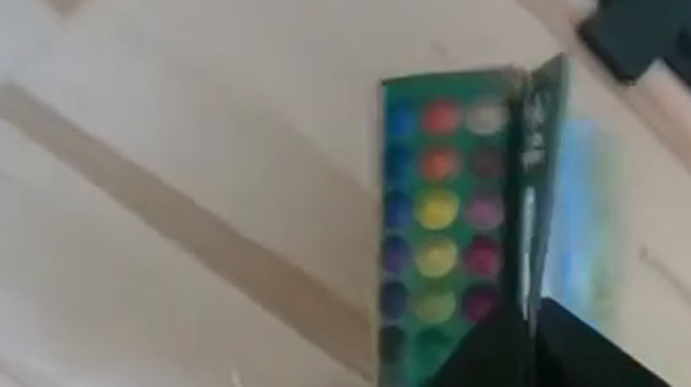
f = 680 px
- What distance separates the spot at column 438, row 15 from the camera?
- Somewhere near 8.1 in.
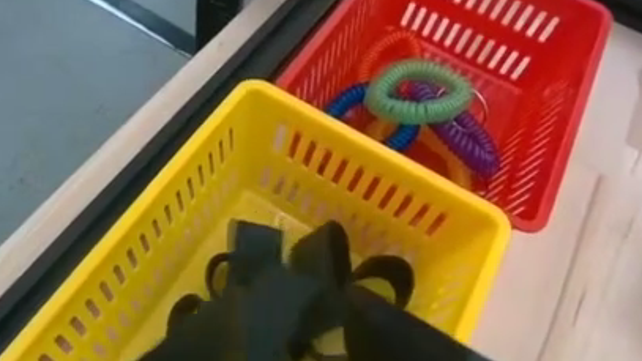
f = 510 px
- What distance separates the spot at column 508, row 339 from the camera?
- Somewhere near 9.2 in.
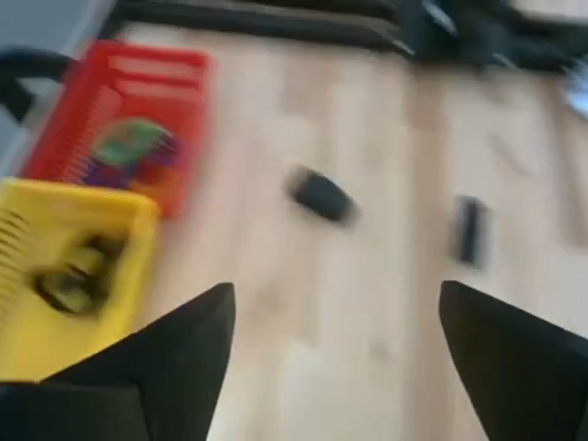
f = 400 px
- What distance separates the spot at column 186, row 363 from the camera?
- Somewhere near 2.8 in.
